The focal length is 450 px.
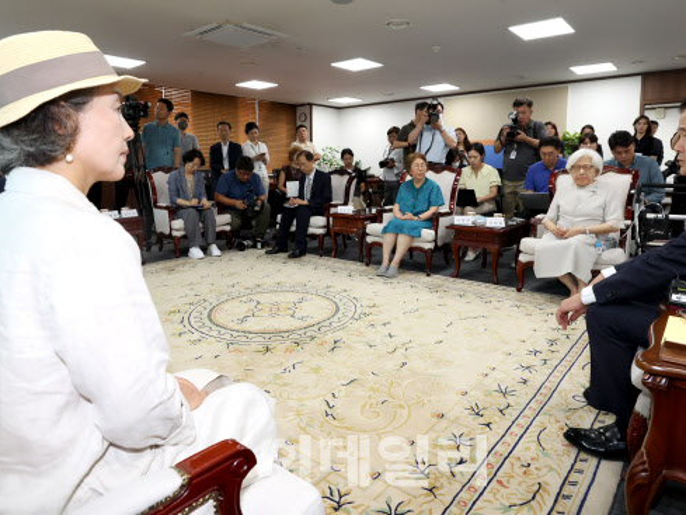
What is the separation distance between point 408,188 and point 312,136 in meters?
8.99

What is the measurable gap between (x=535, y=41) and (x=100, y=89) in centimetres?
674

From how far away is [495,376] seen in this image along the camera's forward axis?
2.35 m

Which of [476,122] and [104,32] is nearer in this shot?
[104,32]

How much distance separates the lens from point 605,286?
63.4 inches

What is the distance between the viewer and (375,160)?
44.1 feet

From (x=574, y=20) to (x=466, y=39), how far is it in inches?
56.7

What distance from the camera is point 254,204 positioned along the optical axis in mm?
6193

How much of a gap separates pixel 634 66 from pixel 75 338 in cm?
958

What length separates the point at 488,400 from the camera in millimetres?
2125

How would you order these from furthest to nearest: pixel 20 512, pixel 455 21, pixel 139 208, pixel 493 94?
pixel 493 94 → pixel 139 208 → pixel 455 21 → pixel 20 512

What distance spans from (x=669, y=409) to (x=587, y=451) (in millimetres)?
753

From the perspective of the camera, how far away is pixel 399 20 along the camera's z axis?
5.40 m

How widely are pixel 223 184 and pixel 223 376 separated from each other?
5.28 metres

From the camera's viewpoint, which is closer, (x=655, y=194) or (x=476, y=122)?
(x=655, y=194)

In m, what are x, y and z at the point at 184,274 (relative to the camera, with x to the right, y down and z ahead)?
(-1.63, 0.17, 4.80)

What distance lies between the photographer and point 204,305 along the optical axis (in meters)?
3.74

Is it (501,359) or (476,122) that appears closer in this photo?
(501,359)

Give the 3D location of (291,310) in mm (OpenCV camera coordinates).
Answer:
(-394, 413, 3539)

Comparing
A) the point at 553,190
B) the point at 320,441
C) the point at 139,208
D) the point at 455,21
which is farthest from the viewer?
the point at 139,208

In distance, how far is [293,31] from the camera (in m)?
5.91

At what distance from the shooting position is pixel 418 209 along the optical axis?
461 cm

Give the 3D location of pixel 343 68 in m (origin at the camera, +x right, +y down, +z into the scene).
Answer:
(0.02, -3.39, 8.10)
